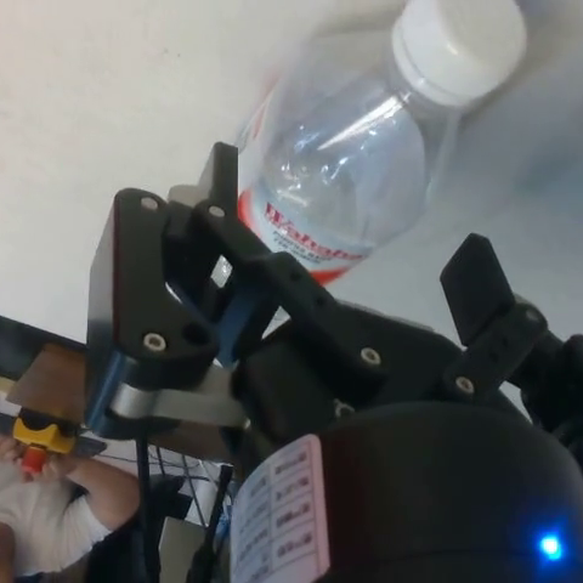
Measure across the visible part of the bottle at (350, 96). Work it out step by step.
Physical size ≈ 6.3 cm
Edge pixels: (295, 59), (447, 161)
Size in the image = sqrt((447 - 295)^2 + (161 - 59)^2) = 183 px
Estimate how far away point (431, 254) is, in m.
0.37
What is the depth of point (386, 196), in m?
0.23
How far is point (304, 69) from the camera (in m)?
0.24
